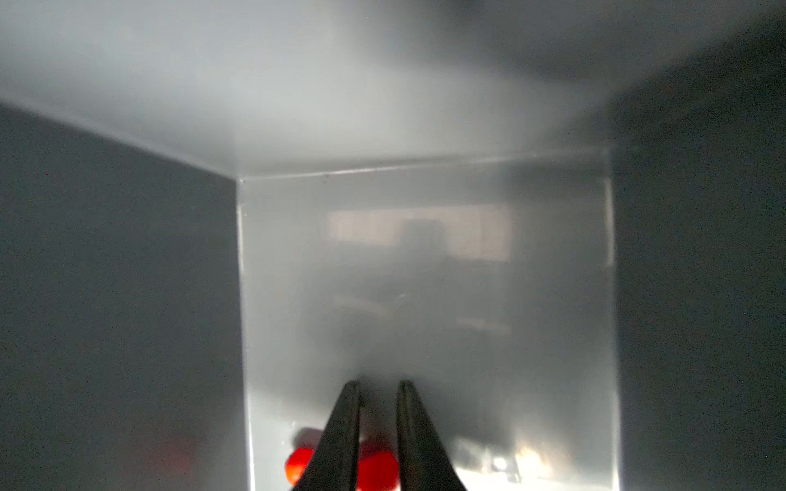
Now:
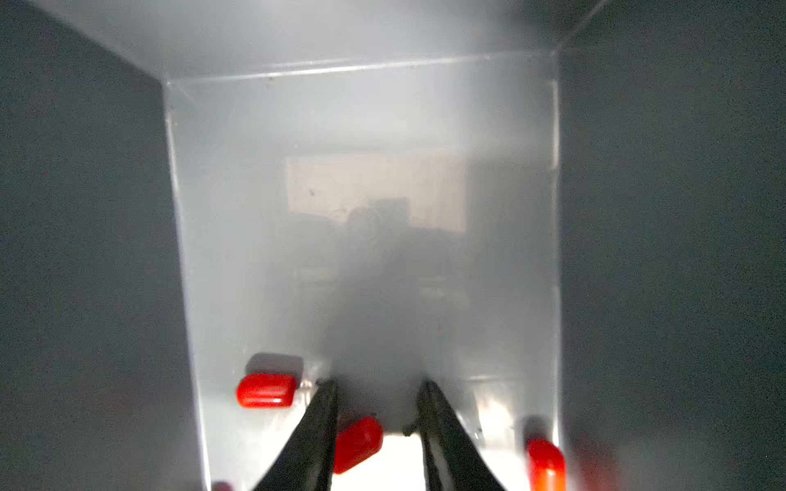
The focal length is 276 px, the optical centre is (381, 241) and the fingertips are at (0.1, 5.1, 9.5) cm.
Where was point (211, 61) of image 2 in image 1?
[278, 163]
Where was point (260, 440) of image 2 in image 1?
out of view
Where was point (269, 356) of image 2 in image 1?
[314, 431]
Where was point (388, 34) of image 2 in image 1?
[441, 142]
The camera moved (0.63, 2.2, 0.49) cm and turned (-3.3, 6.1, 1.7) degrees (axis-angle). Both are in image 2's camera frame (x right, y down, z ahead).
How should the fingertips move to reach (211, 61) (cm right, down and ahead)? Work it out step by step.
Same point in image 1: (278, 163)
Lens distortion: small
Corrected for the turn = (278, 163) rotated by (3.3, -6.1, -1.7) degrees = (238, 145)
Parallax in y = 145 - 61 = 84 px
Pixels from centre = 145 - 241 = -96 px
Depth = (focal length * move down - pixels from centre * move ahead) / parallax = (276 * 2.2 - (-96) * 0.49) / 84 = (607.2 - (-47.04)) / 84 = 654.24 / 84 = 7.8 cm
Right of the camera: about -4.8 cm
Down from the camera: about -4.7 cm
Offset = (right, down, depth) - fingertips = (-4.8, -4.7, 7.8) - (0.1, 5.1, 9.5) = (-4.9, -9.8, -1.7) cm
If I closed now, would that point be between the fingertips? no
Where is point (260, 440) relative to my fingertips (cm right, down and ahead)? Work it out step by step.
Same point in image 1: out of view, so can't triangulate
Depth: about 9.6 cm
Right of the camera: about -4.2 cm
Down from the camera: about 6.5 cm
Offset = (right, down, depth) - fingertips = (-4.2, 6.5, 9.6) - (0.1, 5.1, 9.5) = (-4.3, 1.4, 0.1) cm
If I closed now, would that point be between the fingertips? maybe
